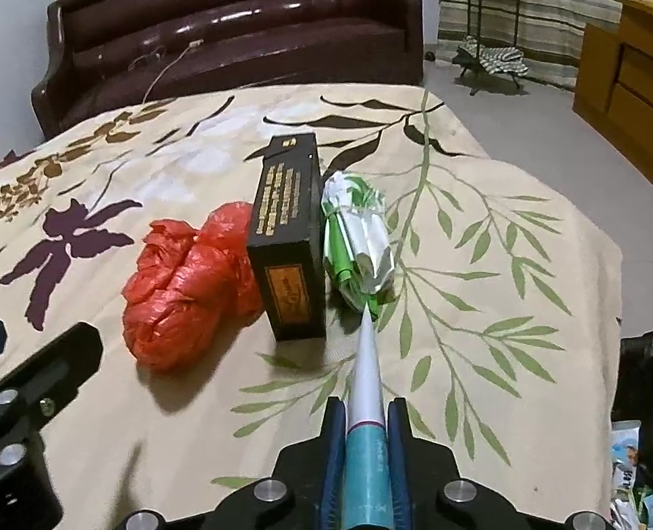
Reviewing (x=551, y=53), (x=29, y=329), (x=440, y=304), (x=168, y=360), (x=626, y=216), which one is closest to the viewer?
(x=168, y=360)

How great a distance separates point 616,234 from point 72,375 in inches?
52.73

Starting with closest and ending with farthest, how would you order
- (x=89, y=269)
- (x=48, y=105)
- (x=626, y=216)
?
(x=89, y=269)
(x=626, y=216)
(x=48, y=105)

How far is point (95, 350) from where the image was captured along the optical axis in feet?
0.403

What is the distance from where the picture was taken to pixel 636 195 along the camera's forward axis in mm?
1177

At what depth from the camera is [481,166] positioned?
0.260 meters

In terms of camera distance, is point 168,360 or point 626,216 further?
point 626,216

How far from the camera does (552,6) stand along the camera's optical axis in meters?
1.644

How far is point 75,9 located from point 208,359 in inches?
96.18

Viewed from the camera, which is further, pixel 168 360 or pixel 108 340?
pixel 108 340

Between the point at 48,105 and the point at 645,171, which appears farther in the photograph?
the point at 48,105

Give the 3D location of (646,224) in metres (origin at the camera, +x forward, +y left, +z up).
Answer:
(1.061, -1.032, 0.163)

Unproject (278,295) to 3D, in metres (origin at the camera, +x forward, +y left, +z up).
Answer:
(0.156, 0.018, -0.011)

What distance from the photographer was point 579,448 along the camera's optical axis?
0.118 metres

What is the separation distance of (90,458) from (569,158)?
169.3cm

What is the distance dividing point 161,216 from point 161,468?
16.9 centimetres

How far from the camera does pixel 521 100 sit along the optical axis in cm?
181.8

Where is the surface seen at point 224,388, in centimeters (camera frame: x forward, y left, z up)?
(16.1, 4.2, -4.9)

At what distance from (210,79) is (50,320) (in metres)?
1.686

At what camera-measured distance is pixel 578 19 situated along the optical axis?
1.619 metres

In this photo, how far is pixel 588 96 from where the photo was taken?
1.534 metres

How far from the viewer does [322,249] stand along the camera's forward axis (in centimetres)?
17.7

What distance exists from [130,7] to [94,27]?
0.217 metres
